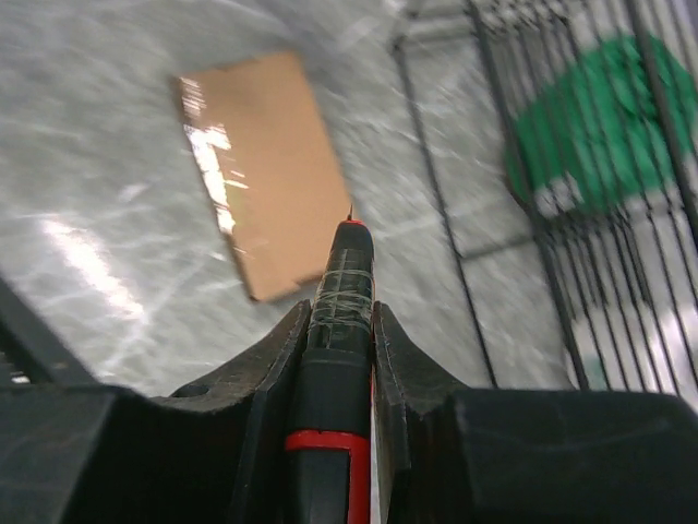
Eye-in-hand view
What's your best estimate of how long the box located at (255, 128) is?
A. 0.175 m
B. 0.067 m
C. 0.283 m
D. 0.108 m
A
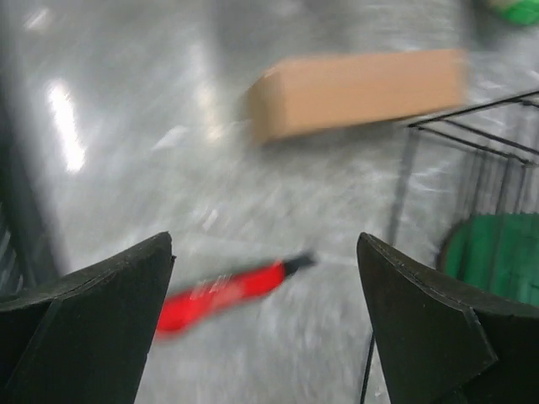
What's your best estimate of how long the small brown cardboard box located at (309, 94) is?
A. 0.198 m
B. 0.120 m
A
